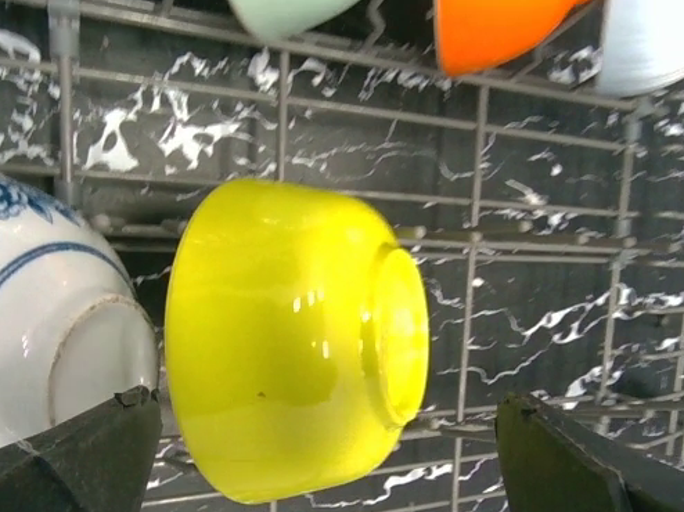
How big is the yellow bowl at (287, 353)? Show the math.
Real span: about 10.0 cm
Opposite edges: (288, 183), (304, 493)
Span in the image = sqrt((304 - 288)^2 + (493 - 183)^2) = 310 px
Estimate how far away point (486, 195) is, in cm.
36.4
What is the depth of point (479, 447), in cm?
40.0
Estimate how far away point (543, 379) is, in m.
0.413
